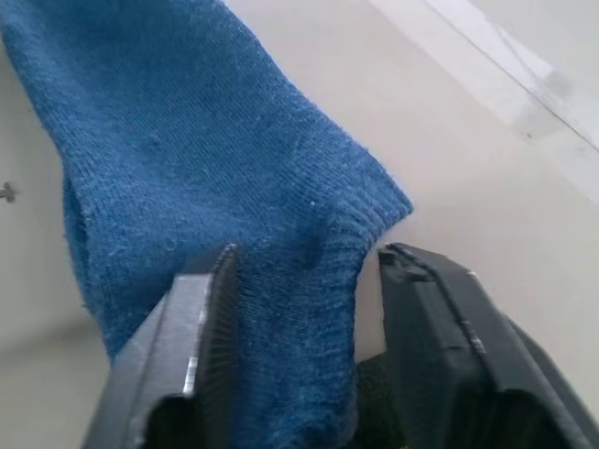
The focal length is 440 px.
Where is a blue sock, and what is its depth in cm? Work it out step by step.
Position in the image: (193, 150)
Edges: (84, 294), (295, 88)
Span in pixels = sqrt((295 - 84)**2 + (294 - 88)**2) = 295 px
Physical span ~ 8.1 cm
Depth = focal length * physical span / span in pixels = 440 * 8.1 / 295 = 12.1 cm
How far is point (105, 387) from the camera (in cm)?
6.0
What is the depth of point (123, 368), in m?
0.062
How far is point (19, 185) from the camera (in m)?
0.129
